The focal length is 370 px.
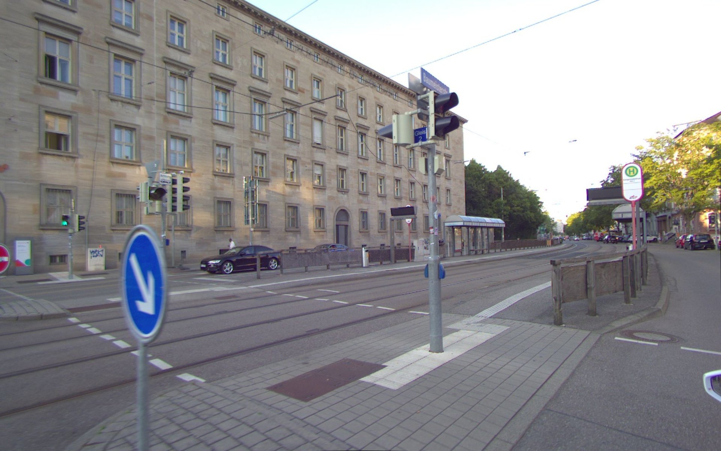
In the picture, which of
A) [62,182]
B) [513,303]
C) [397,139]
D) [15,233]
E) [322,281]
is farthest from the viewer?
[62,182]

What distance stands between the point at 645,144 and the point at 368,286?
5062 centimetres

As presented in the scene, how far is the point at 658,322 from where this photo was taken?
6.52 meters

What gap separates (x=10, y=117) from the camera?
19.7 m

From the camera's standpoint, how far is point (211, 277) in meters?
16.1

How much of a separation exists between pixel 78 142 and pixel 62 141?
127 cm

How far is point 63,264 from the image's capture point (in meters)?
21.2

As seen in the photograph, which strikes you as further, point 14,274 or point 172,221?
point 172,221

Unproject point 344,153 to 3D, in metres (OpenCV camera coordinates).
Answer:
(-1.99, -7.63, 39.44)

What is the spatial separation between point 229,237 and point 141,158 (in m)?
7.55

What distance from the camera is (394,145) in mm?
4822

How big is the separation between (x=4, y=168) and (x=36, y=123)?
2.81 metres

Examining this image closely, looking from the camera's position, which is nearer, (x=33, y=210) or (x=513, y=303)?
(x=513, y=303)

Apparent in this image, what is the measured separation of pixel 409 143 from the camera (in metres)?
4.97

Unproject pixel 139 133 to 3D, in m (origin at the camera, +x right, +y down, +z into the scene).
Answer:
(-14.77, -6.01, 24.38)

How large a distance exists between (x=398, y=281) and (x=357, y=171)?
2858 cm

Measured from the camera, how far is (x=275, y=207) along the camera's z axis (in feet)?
107

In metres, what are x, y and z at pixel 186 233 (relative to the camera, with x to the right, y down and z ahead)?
(-12.68, 0.40, 26.57)

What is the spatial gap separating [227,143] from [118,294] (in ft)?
67.8

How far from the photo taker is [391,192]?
4575cm

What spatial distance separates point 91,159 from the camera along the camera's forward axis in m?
22.4

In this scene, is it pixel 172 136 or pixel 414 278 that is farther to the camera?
pixel 172 136

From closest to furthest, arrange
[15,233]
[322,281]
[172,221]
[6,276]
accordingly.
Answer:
[322,281] < [6,276] < [15,233] < [172,221]
